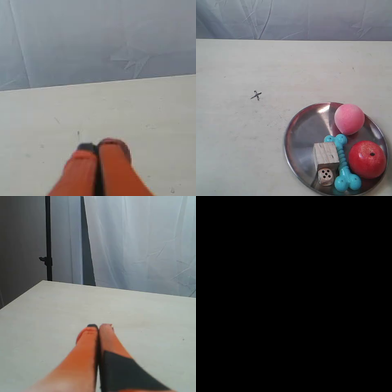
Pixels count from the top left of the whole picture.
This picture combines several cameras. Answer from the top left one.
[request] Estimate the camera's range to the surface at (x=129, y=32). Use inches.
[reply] 33.1 inches.
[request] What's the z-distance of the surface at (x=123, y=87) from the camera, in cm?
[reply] 72.2 centimetres.
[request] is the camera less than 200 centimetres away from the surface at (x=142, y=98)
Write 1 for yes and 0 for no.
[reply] 1
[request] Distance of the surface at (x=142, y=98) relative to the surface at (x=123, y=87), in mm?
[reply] 64 millimetres.
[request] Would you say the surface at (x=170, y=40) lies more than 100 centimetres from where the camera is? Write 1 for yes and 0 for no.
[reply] 0
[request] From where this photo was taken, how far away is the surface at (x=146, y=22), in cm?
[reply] 82.5 centimetres.
